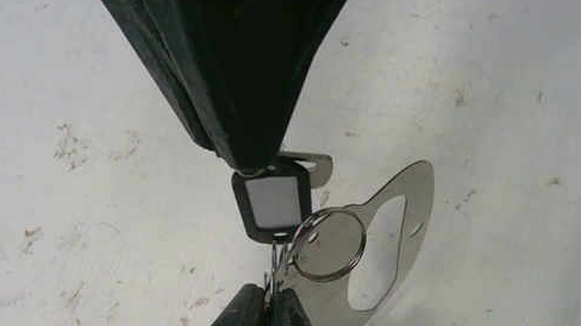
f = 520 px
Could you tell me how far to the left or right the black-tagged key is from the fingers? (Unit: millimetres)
right 1 mm

